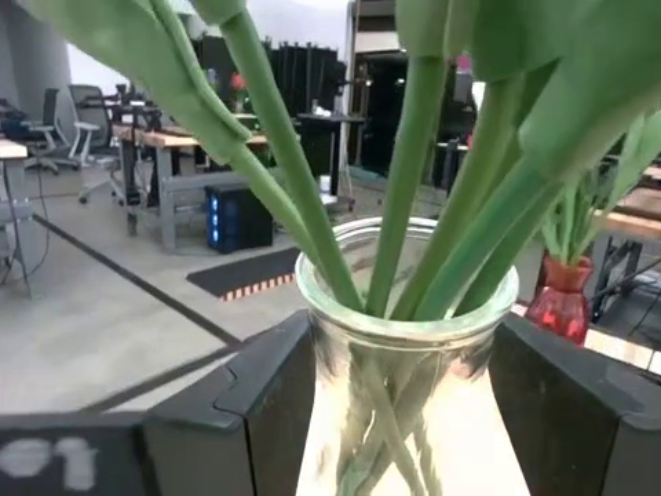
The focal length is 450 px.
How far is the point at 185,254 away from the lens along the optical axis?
128.02 inches

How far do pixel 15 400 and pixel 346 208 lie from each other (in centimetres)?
324.9

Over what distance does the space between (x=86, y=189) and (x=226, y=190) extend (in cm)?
177.2

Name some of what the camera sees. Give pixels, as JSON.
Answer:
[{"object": "green stems", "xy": [406, 207]}]

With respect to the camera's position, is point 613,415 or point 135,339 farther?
point 135,339

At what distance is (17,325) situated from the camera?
2243 millimetres

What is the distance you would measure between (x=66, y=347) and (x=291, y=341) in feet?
7.769

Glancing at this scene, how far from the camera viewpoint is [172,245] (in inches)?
127.20

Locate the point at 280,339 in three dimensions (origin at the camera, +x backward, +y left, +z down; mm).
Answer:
(-88, 10, 18)

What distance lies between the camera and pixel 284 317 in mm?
2499

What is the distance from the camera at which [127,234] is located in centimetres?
352.7

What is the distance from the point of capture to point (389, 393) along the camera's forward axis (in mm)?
90

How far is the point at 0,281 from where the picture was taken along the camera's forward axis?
100.68 inches

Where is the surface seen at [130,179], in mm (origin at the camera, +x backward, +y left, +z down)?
(-3438, 1484, -507)

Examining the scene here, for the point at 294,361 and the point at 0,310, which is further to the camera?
the point at 0,310

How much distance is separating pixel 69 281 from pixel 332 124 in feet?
7.878

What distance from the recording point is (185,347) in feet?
7.095
